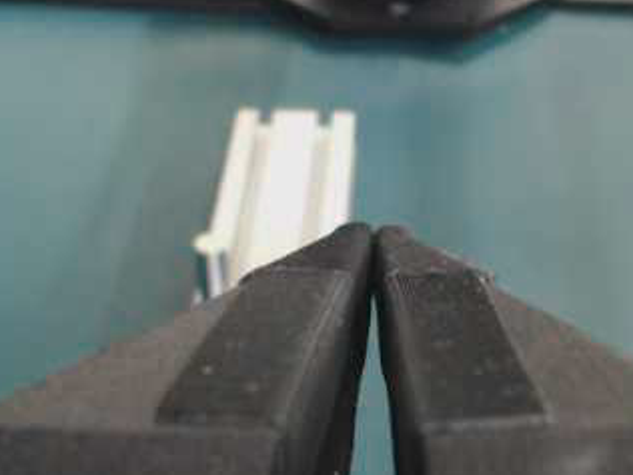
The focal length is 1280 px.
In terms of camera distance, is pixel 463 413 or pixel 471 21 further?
pixel 471 21

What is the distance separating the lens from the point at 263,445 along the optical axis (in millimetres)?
94

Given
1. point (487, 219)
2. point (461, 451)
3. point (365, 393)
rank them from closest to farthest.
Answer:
1. point (461, 451)
2. point (365, 393)
3. point (487, 219)

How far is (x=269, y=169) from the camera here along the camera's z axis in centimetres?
57.9

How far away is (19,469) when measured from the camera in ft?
0.296

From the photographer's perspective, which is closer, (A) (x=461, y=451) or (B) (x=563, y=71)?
(A) (x=461, y=451)

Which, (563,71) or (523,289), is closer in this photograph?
(523,289)

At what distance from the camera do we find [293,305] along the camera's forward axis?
0.128 m

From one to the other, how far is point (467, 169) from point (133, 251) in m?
0.181

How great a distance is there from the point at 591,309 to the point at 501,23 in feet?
0.906

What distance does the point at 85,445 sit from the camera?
3.69 inches

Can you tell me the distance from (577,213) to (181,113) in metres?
0.236

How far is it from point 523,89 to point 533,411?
66.1 centimetres

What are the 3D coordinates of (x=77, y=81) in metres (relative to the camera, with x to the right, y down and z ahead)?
(-0.141, -0.092, 0.762)

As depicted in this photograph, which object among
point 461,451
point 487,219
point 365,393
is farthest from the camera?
point 487,219

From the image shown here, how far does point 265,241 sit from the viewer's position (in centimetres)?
52.7

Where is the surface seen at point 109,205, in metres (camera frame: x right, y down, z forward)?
(-0.105, -0.016, 0.654)

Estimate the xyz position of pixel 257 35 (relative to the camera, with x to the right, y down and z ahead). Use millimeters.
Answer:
(-37, -128, 807)

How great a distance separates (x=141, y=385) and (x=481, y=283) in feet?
0.141

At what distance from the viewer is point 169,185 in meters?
0.667

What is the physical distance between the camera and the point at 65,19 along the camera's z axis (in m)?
0.832

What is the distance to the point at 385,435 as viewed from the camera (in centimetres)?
51.1
